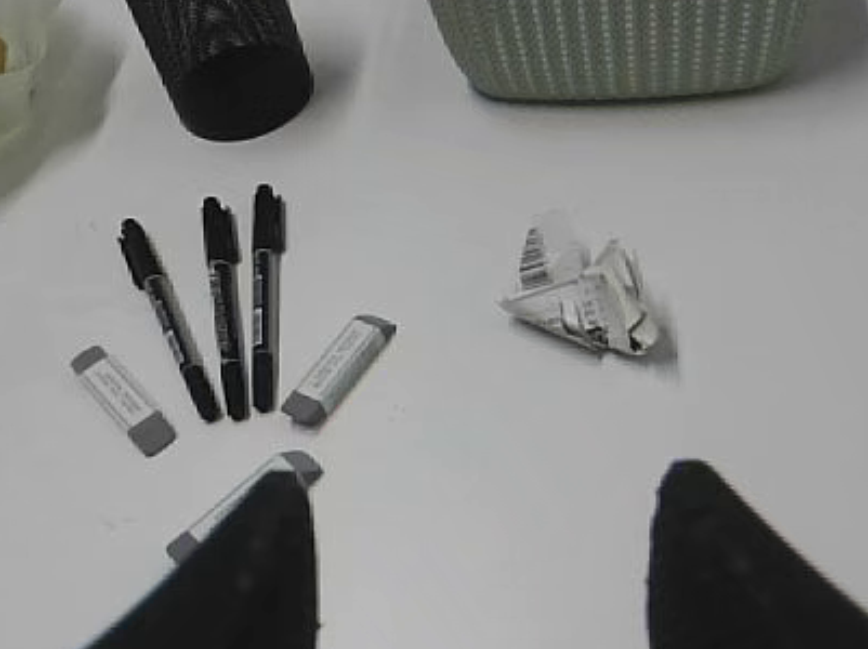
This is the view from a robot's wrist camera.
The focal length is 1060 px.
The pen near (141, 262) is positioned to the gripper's left.
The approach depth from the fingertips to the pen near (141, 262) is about 14 inches.
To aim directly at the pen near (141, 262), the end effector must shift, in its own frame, down.
